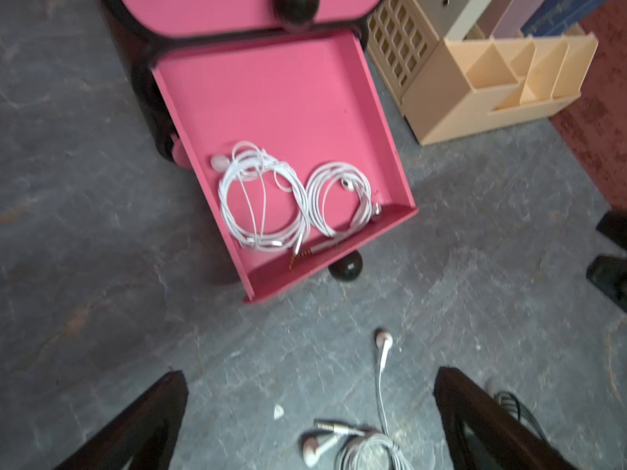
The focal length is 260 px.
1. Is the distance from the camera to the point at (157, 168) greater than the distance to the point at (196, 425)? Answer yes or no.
yes
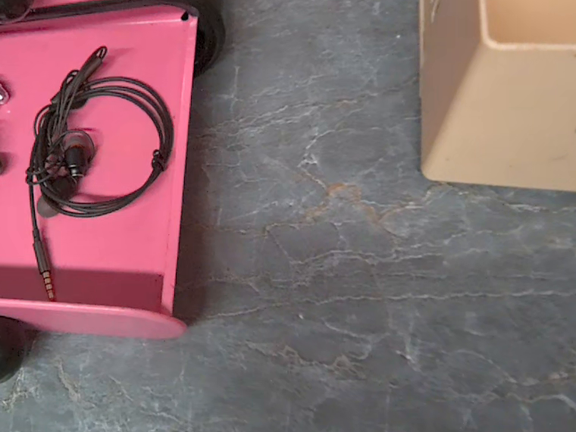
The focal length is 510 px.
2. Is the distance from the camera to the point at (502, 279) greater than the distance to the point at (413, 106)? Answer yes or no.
no
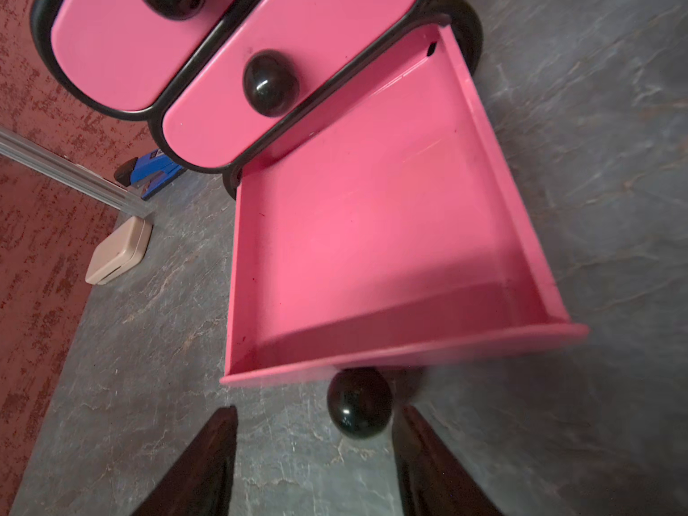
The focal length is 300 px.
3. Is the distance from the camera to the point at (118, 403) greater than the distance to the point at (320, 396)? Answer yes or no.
yes
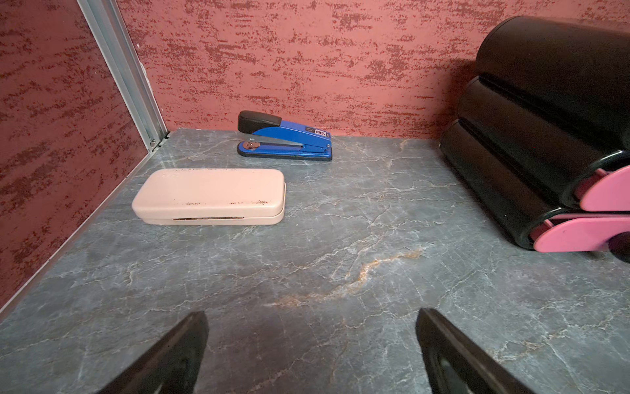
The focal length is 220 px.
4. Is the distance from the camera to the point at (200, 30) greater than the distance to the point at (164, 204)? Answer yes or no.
yes
